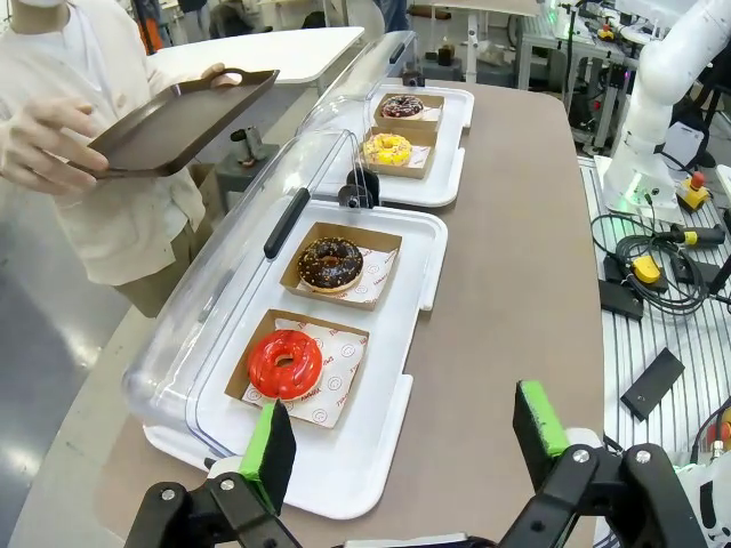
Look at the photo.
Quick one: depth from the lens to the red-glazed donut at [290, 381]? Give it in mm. about 460mm
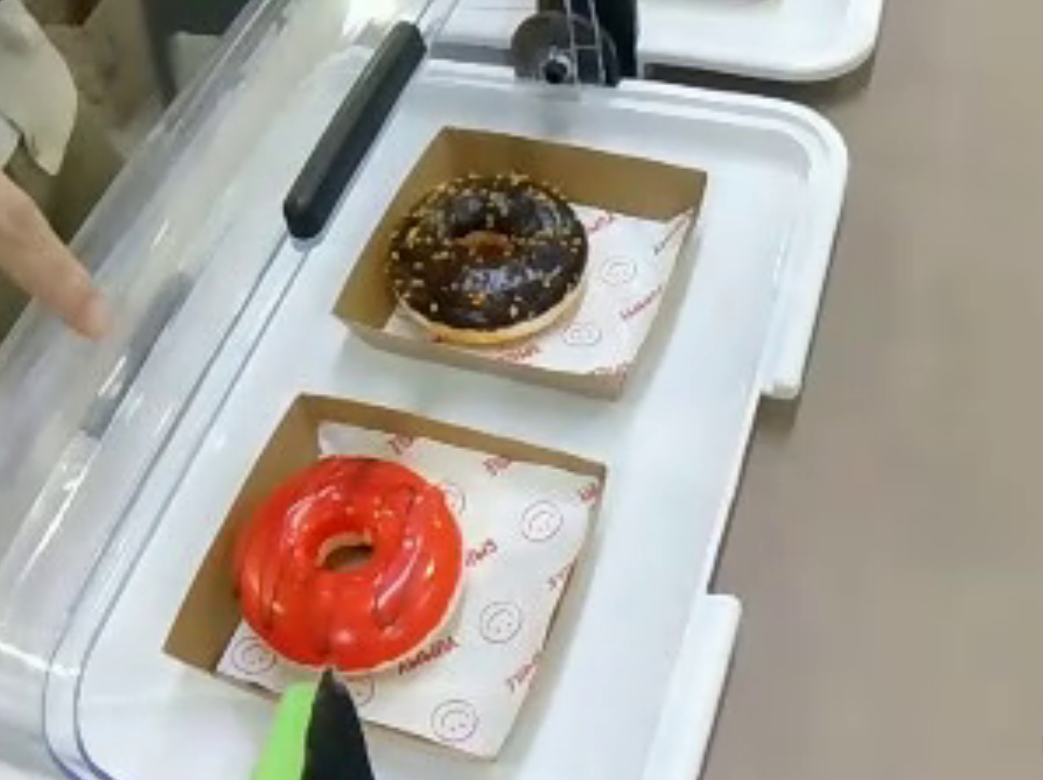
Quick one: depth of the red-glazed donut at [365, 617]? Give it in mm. about 459mm
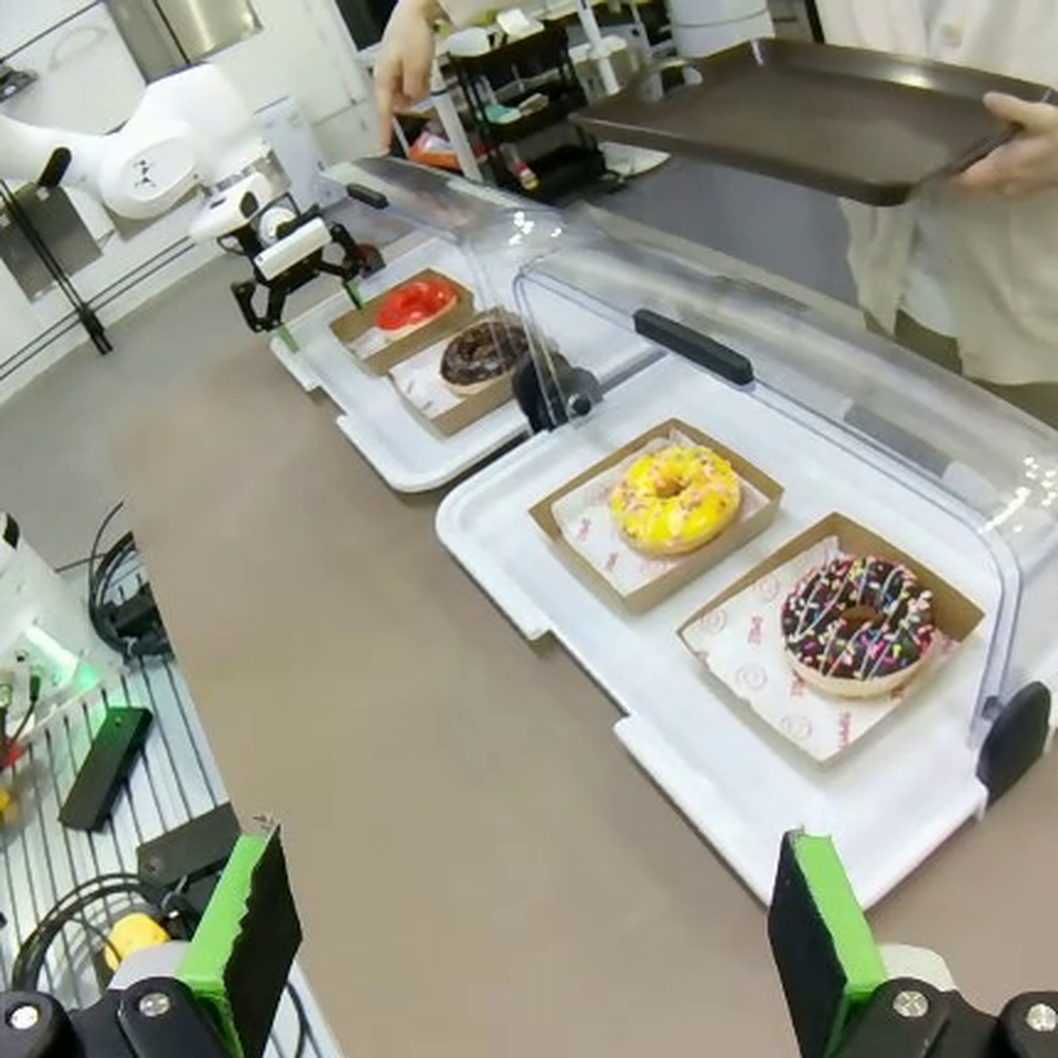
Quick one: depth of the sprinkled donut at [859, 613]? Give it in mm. about 494mm
